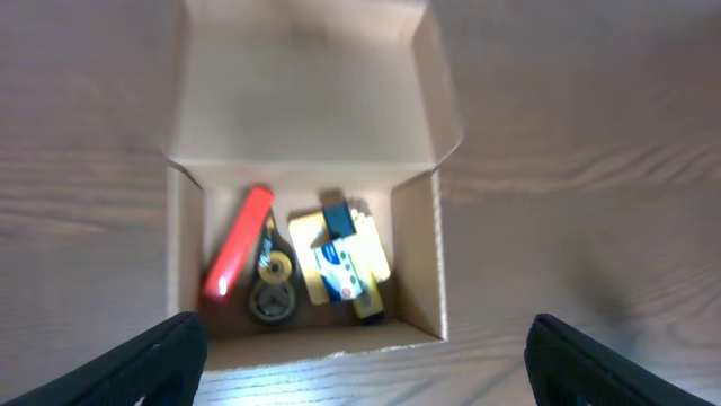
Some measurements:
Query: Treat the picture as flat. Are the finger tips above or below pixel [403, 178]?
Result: below
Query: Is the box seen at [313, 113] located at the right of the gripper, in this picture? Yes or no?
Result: no
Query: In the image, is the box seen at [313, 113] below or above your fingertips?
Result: above
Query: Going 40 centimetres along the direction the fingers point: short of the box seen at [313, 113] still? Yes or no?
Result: no
